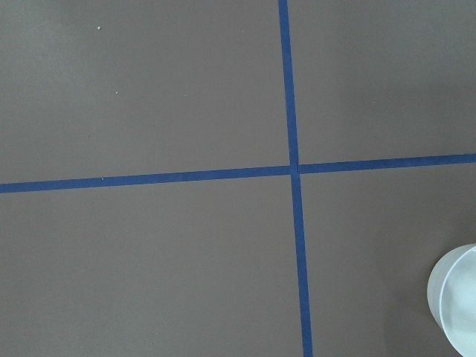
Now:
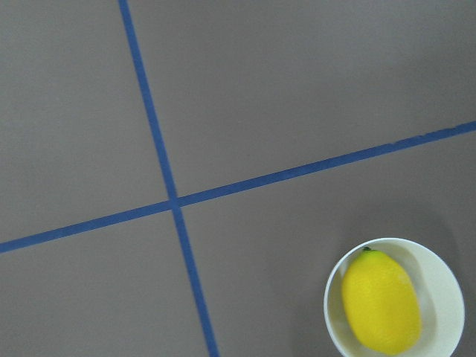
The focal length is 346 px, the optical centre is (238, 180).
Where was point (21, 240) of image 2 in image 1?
[141, 176]
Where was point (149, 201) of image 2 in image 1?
[269, 162]
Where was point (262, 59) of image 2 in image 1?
[405, 43]
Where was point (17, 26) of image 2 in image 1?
out of view
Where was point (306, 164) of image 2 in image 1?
[427, 156]
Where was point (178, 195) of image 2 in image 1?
[299, 162]
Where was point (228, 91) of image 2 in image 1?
[366, 69]
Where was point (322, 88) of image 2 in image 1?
[458, 85]
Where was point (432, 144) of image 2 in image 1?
out of view
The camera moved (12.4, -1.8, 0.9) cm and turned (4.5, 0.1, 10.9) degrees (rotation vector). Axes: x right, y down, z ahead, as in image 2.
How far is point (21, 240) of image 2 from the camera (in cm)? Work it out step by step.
Same point in image 1: (141, 176)
Lens distortion: small
Without the rotation = (141, 176) rotated by (-4.5, -0.1, -10.9) degrees = (144, 222)
Shift in x = 144 - 21 = 123 px
Pixels from centre = 144 - 238 = -94 px
Depth = (focal length * move right - pixels from centre * move ahead) / shift = (346 * 12.4 - (-94) * 0.9) / 123 = (4290.4 - (-84.6)) / 123 = 4375 / 123 = 35.6 cm
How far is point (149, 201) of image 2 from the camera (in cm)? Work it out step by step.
Same point in image 1: (269, 162)
Lens distortion: small
Without the rotation = (269, 162) rotated by (-4.5, -0.1, -10.9) degrees = (267, 184)
Shift in x = 267 - 149 = 118 px
Pixels from centre = 267 - 238 = 29 px
Depth = (focal length * move right - pixels from centre * move ahead) / shift = (346 * 12.4 - 29 * 0.9) / 118 = (4290.4 - 26.1) / 118 = 4264.3 / 118 = 36.1 cm
